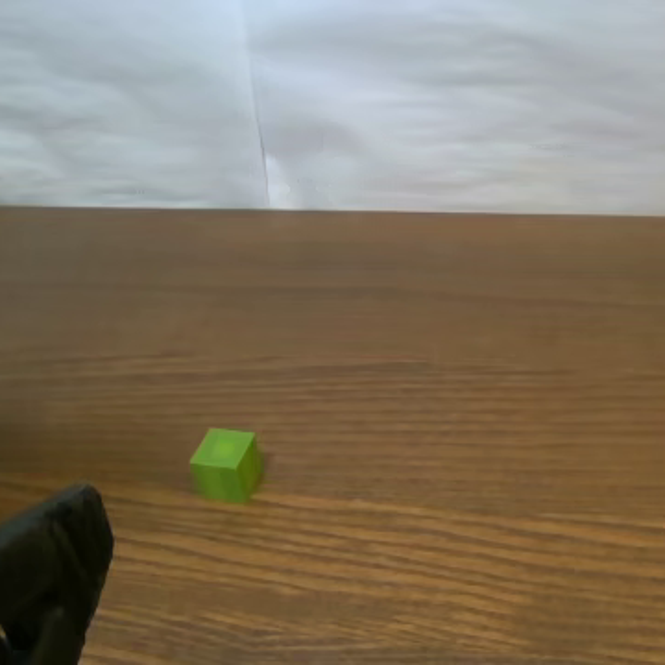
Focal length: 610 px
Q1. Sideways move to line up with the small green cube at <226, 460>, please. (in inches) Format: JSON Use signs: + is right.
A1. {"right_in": -3.6}

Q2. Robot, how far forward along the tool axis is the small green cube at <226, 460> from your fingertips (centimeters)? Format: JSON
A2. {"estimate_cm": 17.2}

